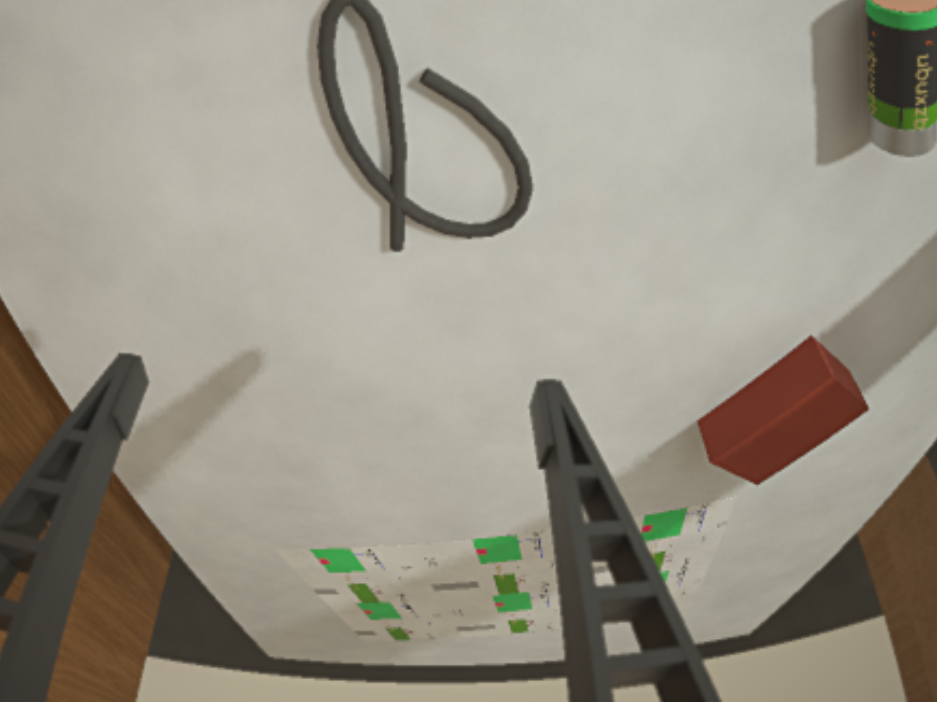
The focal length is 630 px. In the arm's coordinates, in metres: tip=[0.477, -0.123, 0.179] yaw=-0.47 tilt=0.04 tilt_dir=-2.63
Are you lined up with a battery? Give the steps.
Battery: pixel (903, 67)
Where the gripper would land: (366, 176)
Error right in the picture ≈ 0.158 m
Error up in the picture ≈ 0.067 m
Picture right, in the arm's axes = (cos(yaw), sin(yaw)) = (cos(-0.47), sin(-0.47)) = (0.892, -0.453)
Picture up, in the arm's axes = (-sin(yaw), cos(yaw)) = (0.453, 0.892)
Move = error right × picture right + error up × picture up = 0.158 × (0.892, -0.453) + 0.067 × (0.453, 0.892) = (0.171, -0.012) m
Goal = tip + move = (0.477, -0.123) + (0.171, -0.012) = (0.648, -0.135) m
Length of the move = √(0.171² + (-0.012)²) = 0.171 m
Lined up (within 0.02 m)? 0.171 ≥ 0.02, so no
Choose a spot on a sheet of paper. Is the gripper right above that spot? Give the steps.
Sheet of paper: pixel (490, 578)
Where the gripper would land: (366, 176)
Error right in the picture ≈ 0.090 m
Error up in the picture ≈ -0.317 m
Picture right, in the arm's axes = (cos(yaw), sin(yaw)) = (cos(-0.47), sin(-0.47)) = (0.892, -0.453)
Picture up, in the arm's axes = (-sin(yaw), cos(yaw)) = (0.453, 0.892)
Move = error right × picture right + error up × picture up = 0.090 × (0.892, -0.453) + (-0.317) × (0.453, 0.892) = (-0.063, -0.324) m
Goal = tip + move = (0.477, -0.123) + (-0.063, -0.324) = (0.414, -0.447) m
Length of the move = √((-0.063)² + (-0.324)²) = 0.330 m
Lined up (within 0.02 m)? 0.330 ≥ 0.02, so no
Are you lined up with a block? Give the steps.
Block: pixel (782, 414)
Where the gripper would land: (366, 176)
Error right in the picture ≈ 0.185 m
Error up in the picture ≈ -0.090 m
Picture right, in the arm's axes = (cos(yaw), sin(yaw)) = (cos(-0.47), sin(-0.47)) = (0.892, -0.453)
Picture up, in the arm's axes = (-sin(yaw), cos(yaw)) = (0.453, 0.892)
Move = error right × picture right + error up × picture up = 0.185 × (0.892, -0.453) + (-0.090) × (0.453, 0.892) = (0.124, -0.164) m
Goal = tip + move = (0.477, -0.123) + (0.124, -0.164) = (0.601, -0.287) m
Length of the move = √(0.124² + (-0.164)²) = 0.206 m
Lined up (within 0.02 m)? 0.206 ≥ 0.02, so no
